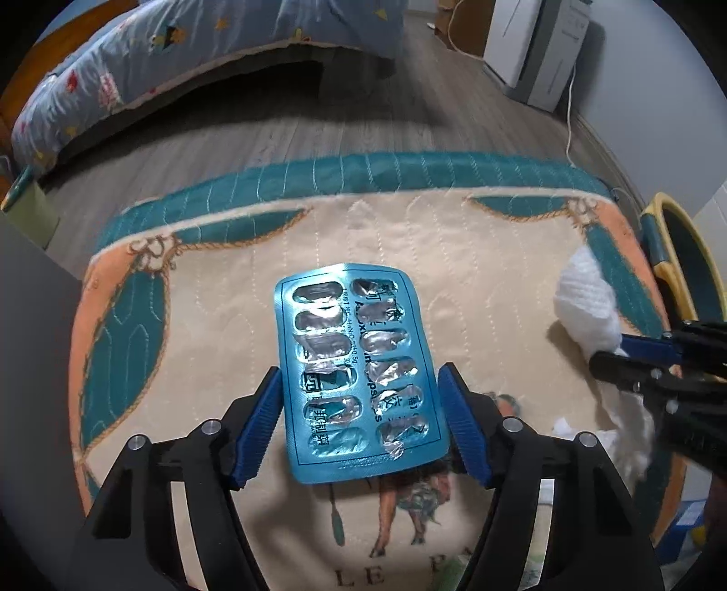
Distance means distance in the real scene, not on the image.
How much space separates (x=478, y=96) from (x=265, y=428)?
1.073 meters

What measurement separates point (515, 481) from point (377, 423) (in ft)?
0.202

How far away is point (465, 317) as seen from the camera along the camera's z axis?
0.483ft

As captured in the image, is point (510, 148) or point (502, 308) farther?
point (510, 148)

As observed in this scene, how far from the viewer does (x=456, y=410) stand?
9.1 cm

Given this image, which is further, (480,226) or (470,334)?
(480,226)

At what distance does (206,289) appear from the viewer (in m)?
0.148

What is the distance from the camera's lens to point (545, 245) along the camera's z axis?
16.2cm

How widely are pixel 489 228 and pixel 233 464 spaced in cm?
18.2

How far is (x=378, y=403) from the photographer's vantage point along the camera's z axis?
10.6 cm

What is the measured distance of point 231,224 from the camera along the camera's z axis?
0.158 metres

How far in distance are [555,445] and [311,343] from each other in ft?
0.329

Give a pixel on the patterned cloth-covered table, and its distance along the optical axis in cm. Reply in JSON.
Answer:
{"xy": [218, 291], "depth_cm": 14.8}

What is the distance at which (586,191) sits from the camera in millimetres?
174

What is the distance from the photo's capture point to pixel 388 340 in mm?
118

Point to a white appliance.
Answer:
(536,46)

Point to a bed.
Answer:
(181, 55)

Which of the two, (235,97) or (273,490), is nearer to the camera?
(273,490)

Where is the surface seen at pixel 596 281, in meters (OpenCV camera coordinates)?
(0.129, -0.011, 0.115)

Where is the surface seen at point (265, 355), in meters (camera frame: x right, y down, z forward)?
(-0.051, 0.028, 0.138)

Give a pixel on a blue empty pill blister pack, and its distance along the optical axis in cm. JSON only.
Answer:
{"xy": [357, 378], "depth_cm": 10.9}
